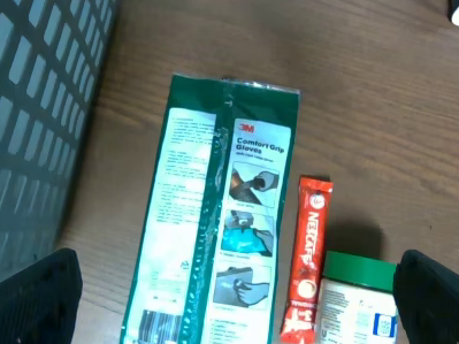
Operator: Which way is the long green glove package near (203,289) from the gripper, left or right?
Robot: left
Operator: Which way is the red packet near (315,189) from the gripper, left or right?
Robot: right
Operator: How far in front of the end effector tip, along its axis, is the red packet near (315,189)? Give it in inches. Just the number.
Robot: 9.8
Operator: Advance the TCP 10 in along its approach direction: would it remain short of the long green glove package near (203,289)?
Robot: No.
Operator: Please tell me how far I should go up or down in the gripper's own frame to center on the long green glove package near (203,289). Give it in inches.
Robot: down by 8.0
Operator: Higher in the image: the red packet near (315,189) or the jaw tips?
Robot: The red packet near (315,189).
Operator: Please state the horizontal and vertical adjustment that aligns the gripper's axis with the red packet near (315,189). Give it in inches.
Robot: right by 3.2 / down by 5.6
